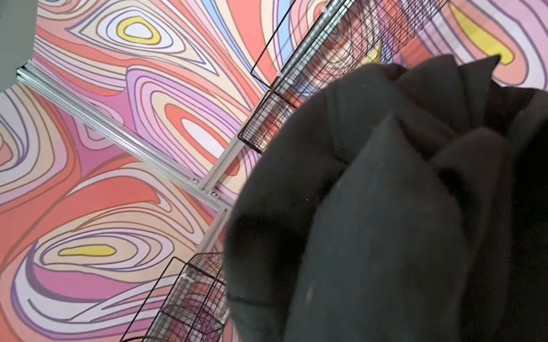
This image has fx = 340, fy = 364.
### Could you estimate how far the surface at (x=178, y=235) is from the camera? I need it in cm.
94.6 cm

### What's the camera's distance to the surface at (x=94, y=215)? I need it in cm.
88.6 cm

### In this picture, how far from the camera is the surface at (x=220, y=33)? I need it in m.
0.717 m

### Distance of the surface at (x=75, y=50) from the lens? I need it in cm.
90.9 cm

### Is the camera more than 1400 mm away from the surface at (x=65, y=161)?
No

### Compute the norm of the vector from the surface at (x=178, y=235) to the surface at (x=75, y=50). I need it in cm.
47.3 cm

